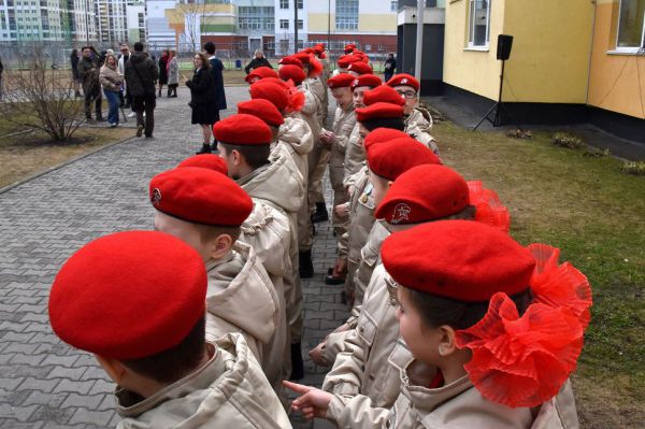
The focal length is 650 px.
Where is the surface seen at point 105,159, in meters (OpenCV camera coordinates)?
(-4.14, -1.05, 12.34)

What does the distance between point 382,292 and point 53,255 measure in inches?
216

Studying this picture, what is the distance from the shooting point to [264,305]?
2.50 meters

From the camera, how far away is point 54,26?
7162 cm

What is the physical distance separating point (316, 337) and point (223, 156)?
2038 mm

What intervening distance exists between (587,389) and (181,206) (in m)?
3.12

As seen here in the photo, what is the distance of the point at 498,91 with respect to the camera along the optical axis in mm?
15305

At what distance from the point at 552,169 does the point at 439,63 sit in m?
13.1

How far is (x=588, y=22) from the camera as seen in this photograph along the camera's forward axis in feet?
46.8

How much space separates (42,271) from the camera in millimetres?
6527

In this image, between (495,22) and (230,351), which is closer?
(230,351)

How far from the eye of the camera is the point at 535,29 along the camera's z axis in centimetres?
1466

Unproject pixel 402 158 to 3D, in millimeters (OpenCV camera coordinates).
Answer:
(395, -276, 3184)

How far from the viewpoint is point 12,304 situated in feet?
18.8

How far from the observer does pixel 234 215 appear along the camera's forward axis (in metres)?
2.47

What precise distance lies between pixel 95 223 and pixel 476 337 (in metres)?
7.42

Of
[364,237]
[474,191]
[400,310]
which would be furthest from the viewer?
[364,237]

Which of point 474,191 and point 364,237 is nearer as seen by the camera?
point 474,191

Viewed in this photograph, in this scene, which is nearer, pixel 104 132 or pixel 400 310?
pixel 400 310

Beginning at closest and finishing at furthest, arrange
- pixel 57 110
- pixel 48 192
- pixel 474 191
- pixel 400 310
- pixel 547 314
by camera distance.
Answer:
pixel 547 314, pixel 400 310, pixel 474 191, pixel 48 192, pixel 57 110

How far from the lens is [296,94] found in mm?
6574

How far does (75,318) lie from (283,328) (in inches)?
69.2

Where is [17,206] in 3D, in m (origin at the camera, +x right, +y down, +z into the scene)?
(-4.26, -0.11, 9.02)
